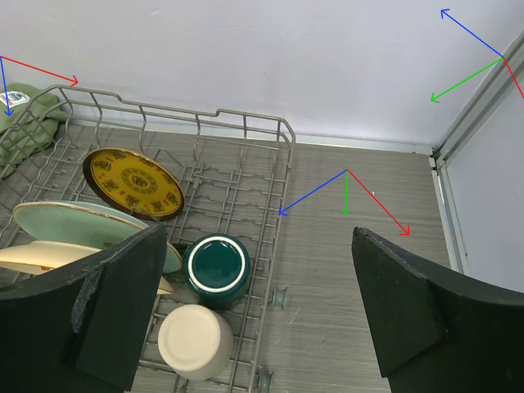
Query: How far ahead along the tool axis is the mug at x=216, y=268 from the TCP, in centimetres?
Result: 10.1
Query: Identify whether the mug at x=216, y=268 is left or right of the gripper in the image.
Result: left
